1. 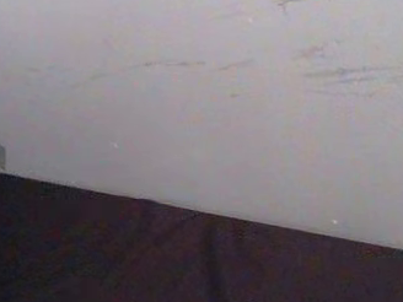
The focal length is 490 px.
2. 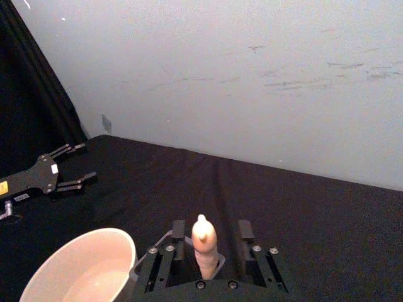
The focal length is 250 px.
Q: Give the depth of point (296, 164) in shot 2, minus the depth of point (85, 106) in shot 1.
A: -0.174 metres.
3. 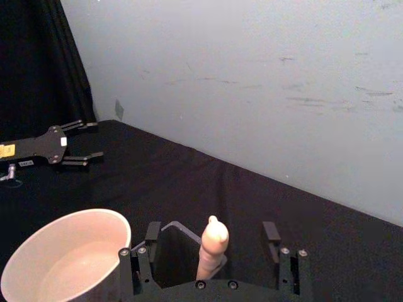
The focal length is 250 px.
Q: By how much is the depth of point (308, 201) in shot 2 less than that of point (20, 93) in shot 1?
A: 0.326 metres.
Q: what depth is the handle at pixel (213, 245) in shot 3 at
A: 0.156 metres.
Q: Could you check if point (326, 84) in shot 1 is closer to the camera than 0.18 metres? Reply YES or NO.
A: NO.
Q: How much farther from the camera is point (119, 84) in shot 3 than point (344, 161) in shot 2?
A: 0.390 metres.
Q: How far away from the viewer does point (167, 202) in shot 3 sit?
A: 0.439 metres.
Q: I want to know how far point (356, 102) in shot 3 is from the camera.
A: 0.328 metres.
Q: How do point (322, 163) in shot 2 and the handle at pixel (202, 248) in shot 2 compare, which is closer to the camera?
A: The handle at pixel (202, 248) in shot 2.
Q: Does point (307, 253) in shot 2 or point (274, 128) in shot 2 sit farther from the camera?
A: Point (274, 128) in shot 2.
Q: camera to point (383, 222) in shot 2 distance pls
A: 0.312 metres.
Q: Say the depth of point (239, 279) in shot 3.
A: 0.296 metres.
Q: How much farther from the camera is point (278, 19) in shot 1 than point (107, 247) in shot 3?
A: 0.073 metres.
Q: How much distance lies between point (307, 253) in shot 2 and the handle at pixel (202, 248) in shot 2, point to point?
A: 0.214 metres.
